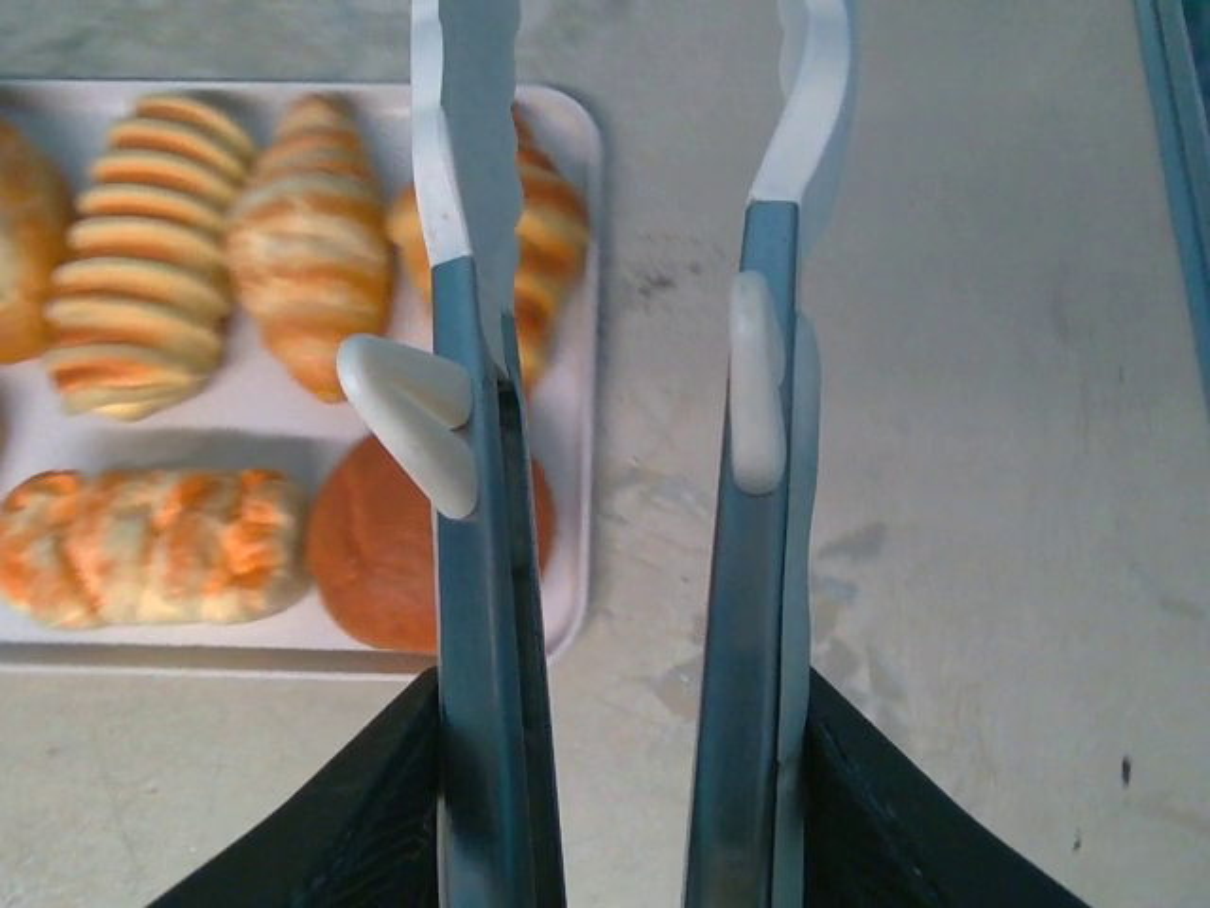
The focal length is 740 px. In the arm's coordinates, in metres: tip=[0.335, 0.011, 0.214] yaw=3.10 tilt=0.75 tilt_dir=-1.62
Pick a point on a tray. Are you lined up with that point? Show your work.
Tray: at (227, 420)
Spot straight below the gripper: (617, 668)
Gap right in the picture ≈ -0.167 m
Gap up in the picture ≈ 0.103 m
Picture right, in the arm's axes = (cos(yaw), sin(yaw)) = (cos(3.10), sin(3.10)) = (-0.999, 0.042)
Picture up, in the arm's axes = (-sin(yaw), cos(yaw)) = (-0.042, -0.999)
Move = gap right * picture right + gap up * picture up = -0.167 * (-0.999, 0.042) + 0.103 * (-0.042, -0.999) = (0.163, -0.110) m
New position = tip + move = (0.335, 0.011) + (0.163, -0.110) = (0.498, -0.099) m
Length of the move = sqrt(0.163^2 + (-0.110)^2) = 0.197 m
Lined up (within 0.02 m)? 0.197 >= 0.02, so no
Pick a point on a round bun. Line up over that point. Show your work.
Round bun: at (379, 549)
Spot straight below the gripper: (617, 668)
Gap right in the picture ≈ -0.082 m
Gap up in the picture ≈ 0.041 m
Picture right, in the arm's axes = (cos(yaw), sin(yaw)) = (cos(3.10), sin(3.10)) = (-0.999, 0.042)
Picture up, in the arm's axes = (-sin(yaw), cos(yaw)) = (-0.042, -0.999)
Move = gap right * picture right + gap up * picture up = -0.082 * (-0.999, 0.042) + 0.041 * (-0.042, -0.999) = (0.080, -0.044) m
New position = tip + move = (0.335, 0.011) + (0.080, -0.044) = (0.415, -0.033) m
Length of the move = sqrt(0.080^2 + (-0.044)^2) = 0.091 m
Lined up to begin with (within 0.02 m)? 0.091 >= 0.02, so no
